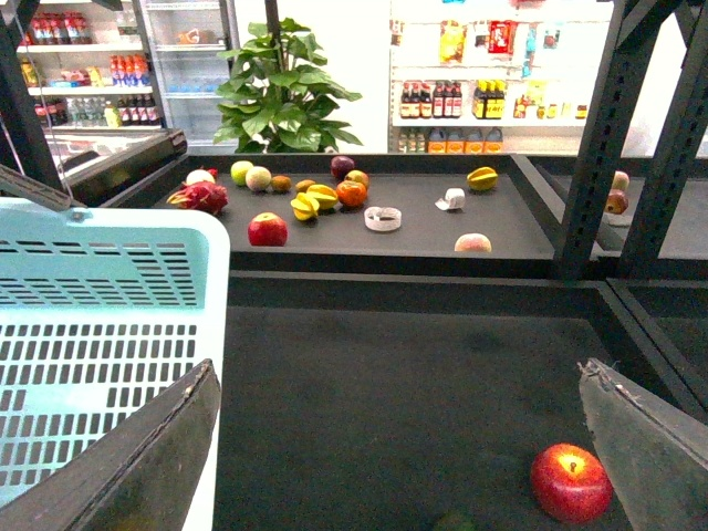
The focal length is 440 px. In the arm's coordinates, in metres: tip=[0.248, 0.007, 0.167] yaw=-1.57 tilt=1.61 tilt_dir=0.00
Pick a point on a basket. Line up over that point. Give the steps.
Basket: pixel (114, 293)
Where the gripper would land: below the picture
Offset right in the picture ~ -0.254 m
Offset up in the picture ~ 0.300 m
Picture right, in the arm's axes = (cos(yaw), sin(yaw)) = (cos(-1.57), sin(-1.57)) = (0.001, -1.000)
Picture up, in the arm's axes = (-sin(yaw), cos(yaw)) = (1.000, 0.001)
Move = offset right * picture right + offset up * picture up = -0.254 * (0.001, -1.000) + 0.300 * (1.000, 0.001) = (0.300, 0.254) m
New position = tip + move = (0.248, 0.007) + (0.300, 0.254) = (0.548, 0.261) m
Distance to move = sqrt(0.300**2 + 0.254**2) = 0.393 m
Lined up already (within 0.02 m)? 0.393 >= 0.02, so no
